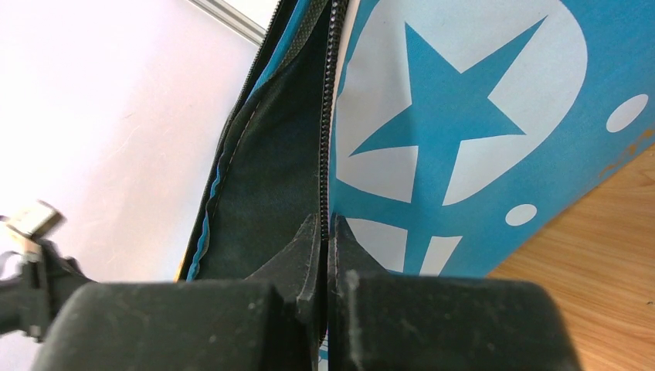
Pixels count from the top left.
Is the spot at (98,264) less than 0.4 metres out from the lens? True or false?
False
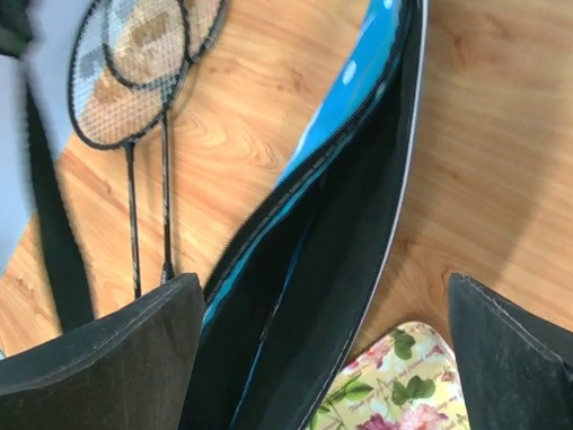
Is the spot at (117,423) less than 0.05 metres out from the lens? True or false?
False
